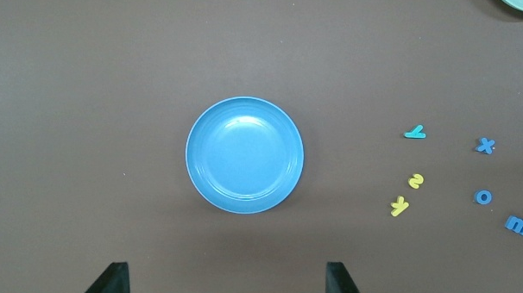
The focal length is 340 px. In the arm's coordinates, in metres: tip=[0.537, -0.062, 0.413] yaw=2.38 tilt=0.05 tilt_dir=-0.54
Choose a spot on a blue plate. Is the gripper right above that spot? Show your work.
Blue plate: pixel (243, 148)
Going straight down, the gripper lands at: (256, 155)
Gap right in the picture ≈ -0.022 m
Gap up in the picture ≈ 0.013 m
Picture right, in the arm's axes = (cos(yaw), sin(yaw)) = (cos(2.38), sin(2.38)) = (-0.724, 0.690)
Picture up, in the arm's axes = (-sin(yaw), cos(yaw)) = (-0.690, -0.724)
Move = gap right × picture right + gap up × picture up = -0.022 × (-0.724, 0.690) + 0.013 × (-0.690, -0.724) = (0.007, -0.025) m
New position = tip + move = (0.537, -0.062) + (0.007, -0.025) = (0.544, -0.087) m
Distance to move = √(0.007² + (-0.025)²) = 0.026 m
Lined up (within 0.02 m)? 0.026 ≥ 0.02, so no
